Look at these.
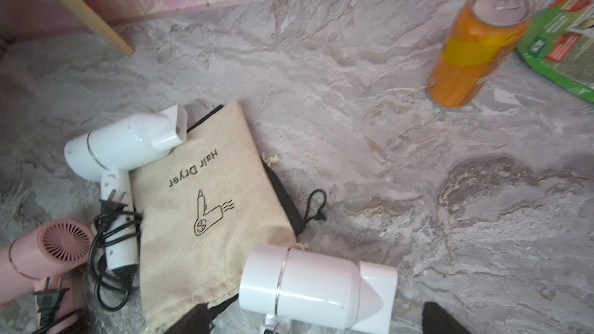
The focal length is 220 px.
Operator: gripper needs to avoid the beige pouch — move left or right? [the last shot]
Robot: Right.
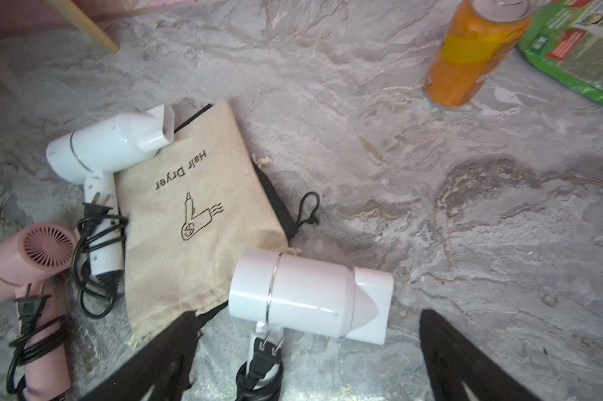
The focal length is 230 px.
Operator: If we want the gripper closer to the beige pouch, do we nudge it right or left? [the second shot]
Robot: Left.
